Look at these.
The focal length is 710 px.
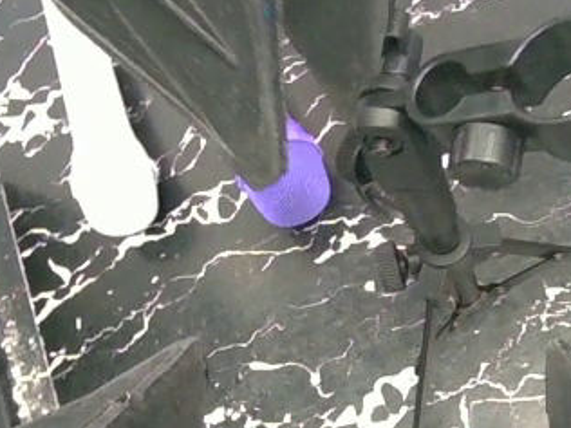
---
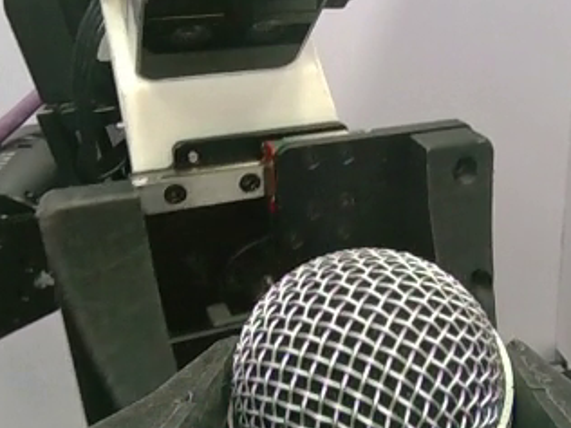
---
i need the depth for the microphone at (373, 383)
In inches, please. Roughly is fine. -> 4in
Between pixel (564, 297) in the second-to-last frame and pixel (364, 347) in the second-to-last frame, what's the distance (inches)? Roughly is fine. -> 4in
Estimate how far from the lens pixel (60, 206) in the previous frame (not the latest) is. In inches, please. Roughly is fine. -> 19in
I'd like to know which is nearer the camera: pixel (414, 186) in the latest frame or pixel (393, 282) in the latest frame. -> pixel (393, 282) in the latest frame
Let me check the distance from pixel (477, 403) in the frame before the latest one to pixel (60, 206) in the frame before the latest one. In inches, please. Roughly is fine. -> 12in
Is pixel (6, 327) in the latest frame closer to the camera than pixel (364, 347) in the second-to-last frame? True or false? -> true
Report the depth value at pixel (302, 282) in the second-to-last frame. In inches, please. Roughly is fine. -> 16in
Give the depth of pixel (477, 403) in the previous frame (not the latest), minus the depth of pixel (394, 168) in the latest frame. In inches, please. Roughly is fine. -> 6in
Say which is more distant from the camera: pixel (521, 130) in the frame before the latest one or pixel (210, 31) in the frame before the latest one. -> pixel (210, 31) in the frame before the latest one
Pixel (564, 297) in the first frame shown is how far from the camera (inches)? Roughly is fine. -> 14in
